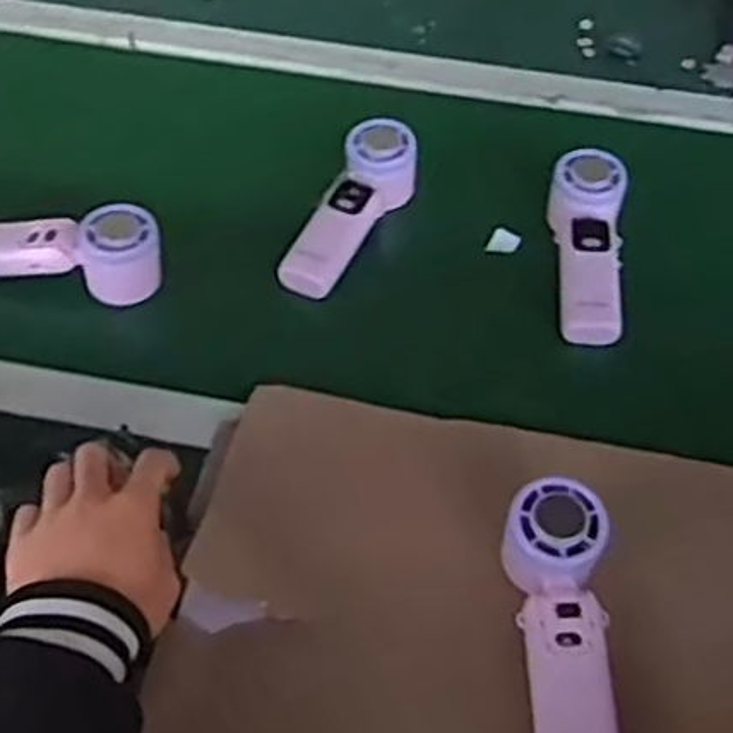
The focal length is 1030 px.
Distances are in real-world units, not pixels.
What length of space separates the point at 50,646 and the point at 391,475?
9.86 inches

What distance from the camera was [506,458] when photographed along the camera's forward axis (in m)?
0.680

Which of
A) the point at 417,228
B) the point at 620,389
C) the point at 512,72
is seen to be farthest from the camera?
the point at 512,72

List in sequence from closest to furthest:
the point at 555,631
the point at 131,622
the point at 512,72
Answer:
the point at 131,622
the point at 555,631
the point at 512,72

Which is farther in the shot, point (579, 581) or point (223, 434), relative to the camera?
point (223, 434)

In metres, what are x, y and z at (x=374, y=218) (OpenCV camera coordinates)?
(0.006, -0.117, 0.809)

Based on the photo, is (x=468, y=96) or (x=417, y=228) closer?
(x=417, y=228)

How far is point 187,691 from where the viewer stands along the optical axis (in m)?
0.554

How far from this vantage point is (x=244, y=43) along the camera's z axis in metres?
1.000

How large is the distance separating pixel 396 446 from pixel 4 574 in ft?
0.819

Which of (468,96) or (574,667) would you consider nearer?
(574,667)

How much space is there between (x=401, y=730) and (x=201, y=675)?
0.120 meters

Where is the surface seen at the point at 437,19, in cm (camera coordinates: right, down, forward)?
(7.2, -35.1, 102.8)

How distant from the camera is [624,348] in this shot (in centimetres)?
74.9

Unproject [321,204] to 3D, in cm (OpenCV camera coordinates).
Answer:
(-3.6, -12.7, 80.5)

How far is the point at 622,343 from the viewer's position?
0.748 meters

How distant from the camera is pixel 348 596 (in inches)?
24.56

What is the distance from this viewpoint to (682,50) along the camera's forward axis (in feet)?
3.302

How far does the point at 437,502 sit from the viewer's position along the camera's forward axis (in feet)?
2.186

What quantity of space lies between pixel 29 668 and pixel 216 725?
0.396 ft

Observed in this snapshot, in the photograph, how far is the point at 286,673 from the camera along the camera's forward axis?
580mm

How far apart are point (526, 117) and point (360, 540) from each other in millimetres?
471

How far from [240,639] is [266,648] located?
16mm
